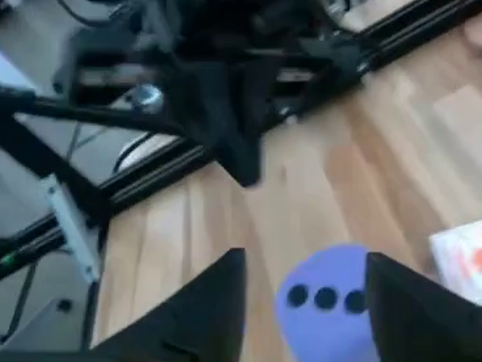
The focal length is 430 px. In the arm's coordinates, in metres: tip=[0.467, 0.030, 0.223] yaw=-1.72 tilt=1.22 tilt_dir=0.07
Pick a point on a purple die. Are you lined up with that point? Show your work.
Purple die: at (320, 302)
Going straight down, the gripper lands: below the image
Error right in the image ≈ -0.056 m
Error up in the image ≈ 0.087 m
Image right, in the arm's axes = (cos(yaw), sin(yaw)) = (cos(-1.72), sin(-1.72)) = (-0.149, -0.989)
Image up, in the arm's axes = (-sin(yaw), cos(yaw)) = (0.989, -0.149)
Move = error right × image right + error up × image up = -0.056 × (-0.149, -0.989) + 0.087 × (0.989, -0.149) = (0.094, 0.042) m
Target = tip + move = (0.467, 0.030) + (0.094, 0.042) = (0.561, 0.072) m
Distance to move = √(0.094² + 0.042²) = 0.103 m
Lined up (within 0.02 m)? 0.103 ≥ 0.02, so no
